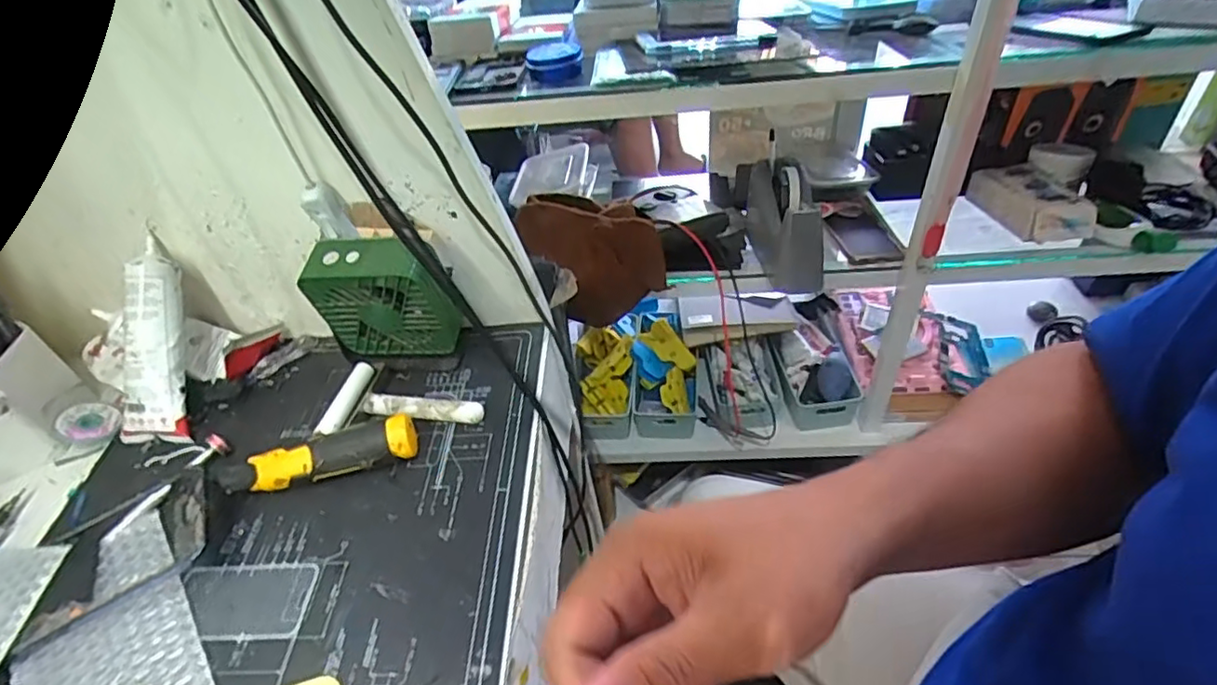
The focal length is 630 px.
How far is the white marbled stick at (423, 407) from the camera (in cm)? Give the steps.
Opposite edges: (363, 401), (484, 414)
Actual size parallel to the image plane ≈ 9.3 cm
Size in the image = √((484 − 363)² + (414 − 401)²) = 122 px
Distance = focal length × actual size / size in the image = 630 × 9.3 / 122 = 48.0 cm
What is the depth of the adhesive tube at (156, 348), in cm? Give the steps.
Opposite edges: (149, 229), (149, 440)
Actual size parallel to the image plane ≈ 16.3 cm
Size in the image = 440 − 229 = 211 px
Distance = focal length × actual size / size in the image = 630 × 16.3 / 211 = 48.7 cm
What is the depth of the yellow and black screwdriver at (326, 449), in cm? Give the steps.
Opposite edges: (214, 482), (417, 433)
Actual size parallel to the image plane ≈ 14.9 cm
Size in the image = √((417 − 214)² + (482 − 433)²) = 209 px
Distance = focal length × actual size / size in the image = 630 × 14.9 / 209 = 44.9 cm
